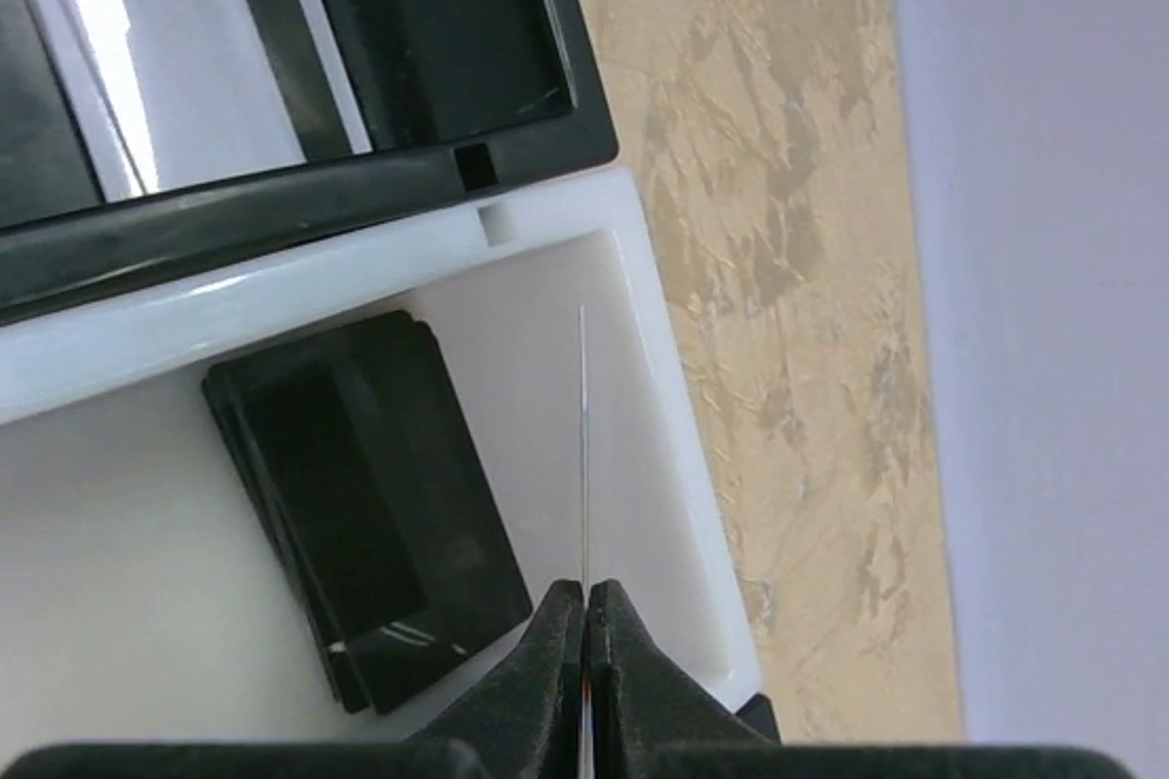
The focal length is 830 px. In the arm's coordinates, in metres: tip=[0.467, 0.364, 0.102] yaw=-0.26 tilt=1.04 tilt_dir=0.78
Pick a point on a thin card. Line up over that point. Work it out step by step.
Thin card: at (583, 412)
Going straight down, the gripper lands at: (391, 560)
Error right in the image ≈ 0.018 m
Error up in the image ≈ 0.035 m
Image right, in the arm's axes = (cos(yaw), sin(yaw)) = (cos(-0.26), sin(-0.26)) = (0.966, -0.257)
Image up, in the arm's axes = (-sin(yaw), cos(yaw)) = (0.257, 0.966)
Move = error right × image right + error up × image up = 0.018 × (0.966, -0.257) + 0.035 × (0.257, 0.966) = (0.026, 0.029) m
New position = tip + move = (0.467, 0.364) + (0.026, 0.029) = (0.493, 0.393) m
Length of the move = √(0.026² + 0.029²) = 0.039 m
Lined up before the move (within 0.02 m)? 0.039 ≥ 0.02, so no
